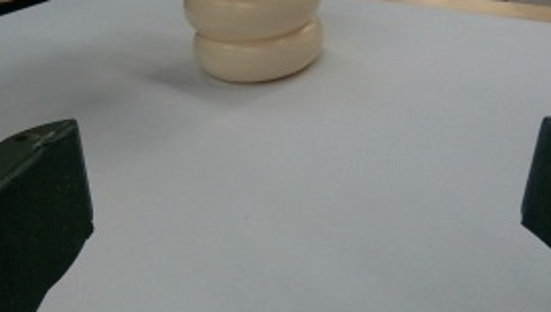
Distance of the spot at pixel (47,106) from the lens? The depth is 33.2 cm.
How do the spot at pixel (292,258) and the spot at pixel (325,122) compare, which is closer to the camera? That's the spot at pixel (292,258).
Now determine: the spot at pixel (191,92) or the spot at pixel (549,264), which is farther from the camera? The farther one is the spot at pixel (191,92).
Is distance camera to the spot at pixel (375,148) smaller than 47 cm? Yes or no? yes
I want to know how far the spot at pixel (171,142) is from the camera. 27.2 cm, roughly.
